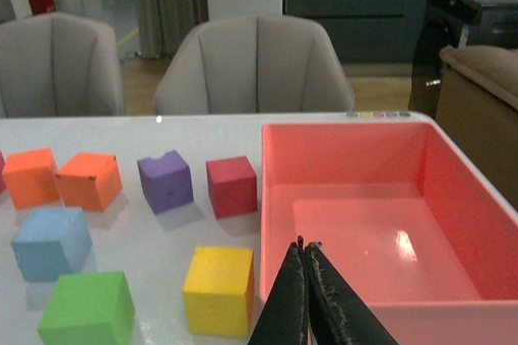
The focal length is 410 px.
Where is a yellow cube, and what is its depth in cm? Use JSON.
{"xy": [218, 285], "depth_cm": 37.6}
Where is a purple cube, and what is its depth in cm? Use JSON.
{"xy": [167, 186], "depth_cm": 55.9}
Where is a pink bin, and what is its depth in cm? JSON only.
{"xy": [447, 265], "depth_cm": 47.1}
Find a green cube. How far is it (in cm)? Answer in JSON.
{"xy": [87, 319], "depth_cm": 34.7}
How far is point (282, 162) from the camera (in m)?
0.61
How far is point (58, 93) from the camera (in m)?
1.06
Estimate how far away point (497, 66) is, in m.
1.32
